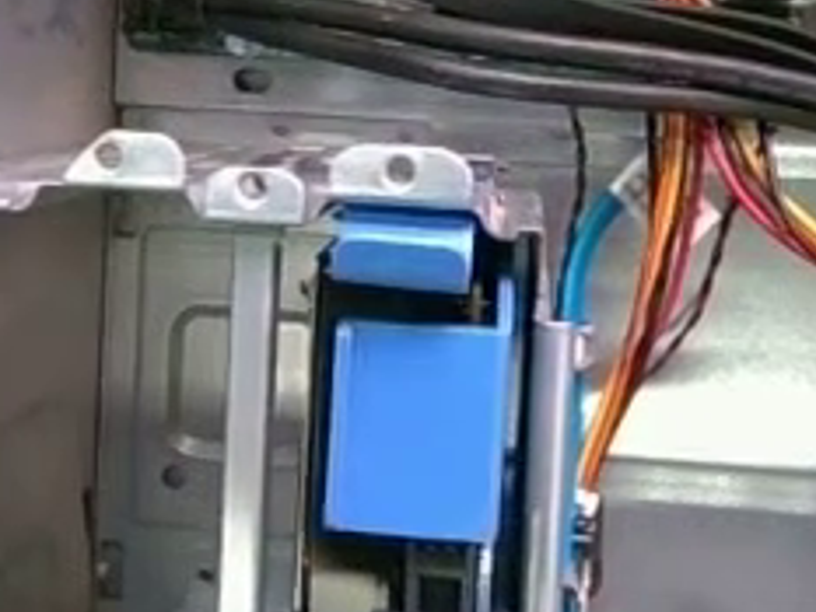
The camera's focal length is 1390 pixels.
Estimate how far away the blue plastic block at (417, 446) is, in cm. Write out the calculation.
Real span ≈ 2.6 cm
Edges: (412, 536), (425, 327)
Span in the image = sqrt((425 - 412)^2 + (536 - 327)^2) = 209 px
Distance from the camera = focal length * real span / span in the image = 1390 * 2.6 / 209 = 17.3 cm
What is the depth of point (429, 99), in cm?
31.9
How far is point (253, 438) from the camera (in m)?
0.17
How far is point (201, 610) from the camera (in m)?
0.33
